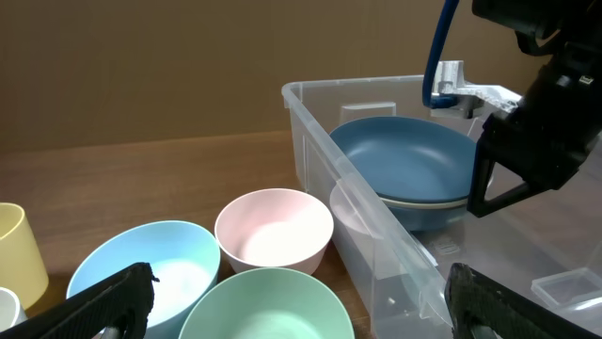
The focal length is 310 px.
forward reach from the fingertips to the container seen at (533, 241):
8.2in.
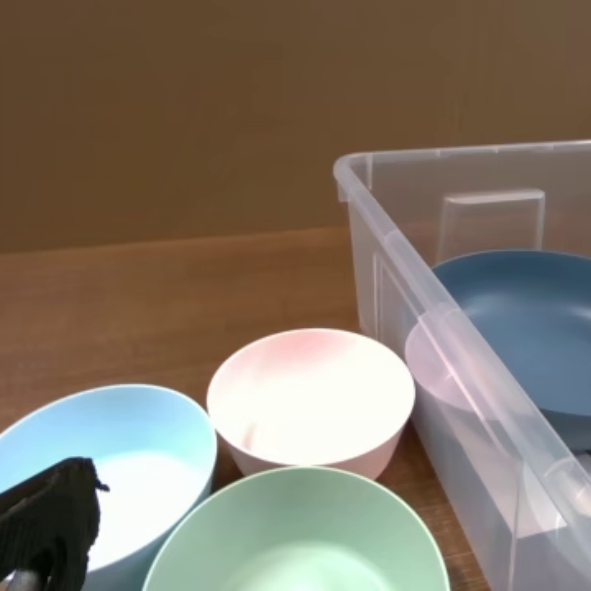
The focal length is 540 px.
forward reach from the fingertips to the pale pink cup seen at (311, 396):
8.7in.
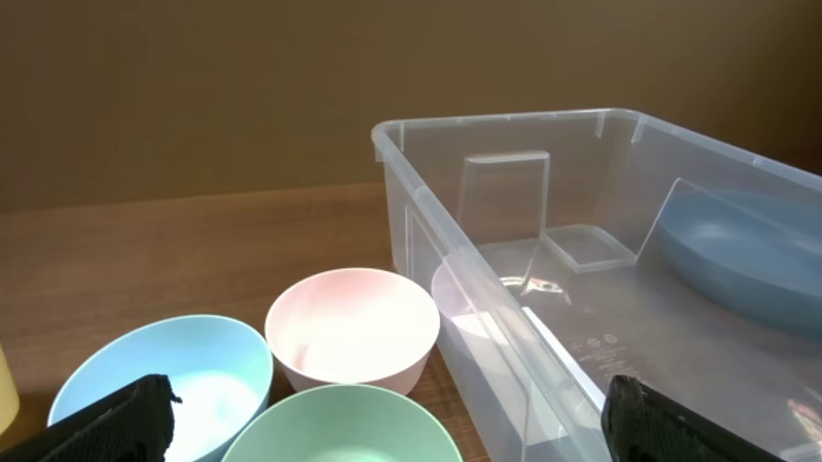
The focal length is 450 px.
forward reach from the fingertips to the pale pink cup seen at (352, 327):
8.6in.
